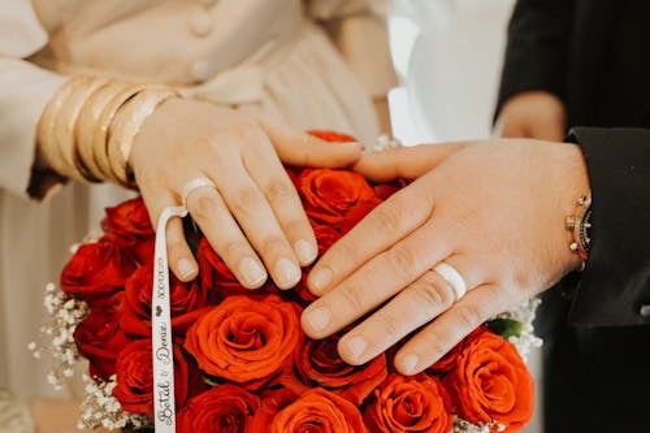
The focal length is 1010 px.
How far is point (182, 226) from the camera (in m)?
0.571
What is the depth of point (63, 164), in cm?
62.8
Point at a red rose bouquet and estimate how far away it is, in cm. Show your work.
Pixel: (264, 340)
Endpoints: (50, 304), (529, 386)
Size in pixels = sqrt((529 - 50)^2 + (386 - 304)^2) = 486 px
Real size ≈ 25.1 cm
Depth = focal length * real size / size in pixels = 1010 * 25.1 / 486 = 52.2 cm
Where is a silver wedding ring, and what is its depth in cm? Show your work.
Pixel: (451, 278)
Endpoints: (438, 263), (464, 294)
Size in pixels = sqrt((464 - 438)^2 + (294 - 263)^2) = 40 px
Real size ≈ 2.2 cm
Depth = focal length * real size / size in pixels = 1010 * 2.2 / 40 = 55.5 cm
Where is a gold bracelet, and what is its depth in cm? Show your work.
Pixel: (70, 124)
Endpoints: (65, 173), (82, 77)
Size in pixels = sqrt((82 - 65)^2 + (173 - 77)^2) = 97 px
Real size ≈ 5.9 cm
Depth = focal length * real size / size in pixels = 1010 * 5.9 / 97 = 61.4 cm
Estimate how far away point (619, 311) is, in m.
0.593
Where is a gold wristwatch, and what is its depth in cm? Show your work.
Pixel: (581, 229)
Endpoints: (580, 268), (584, 195)
Size in pixels = sqrt((584 - 580)^2 + (268 - 195)^2) = 73 px
Real size ≈ 4.1 cm
Depth = focal length * real size / size in pixels = 1010 * 4.1 / 73 = 56.7 cm
